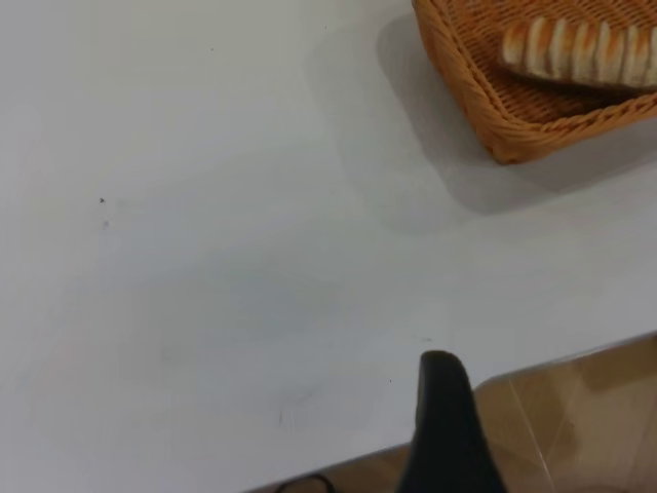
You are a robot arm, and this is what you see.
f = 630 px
The z-distance from the camera to the bread seen at [580, 53] is 444 mm.
The camera sees the spot at [364, 302] at a depth of 444 mm.
Looking through the camera, the spot at [258, 105] is about 511 mm away.
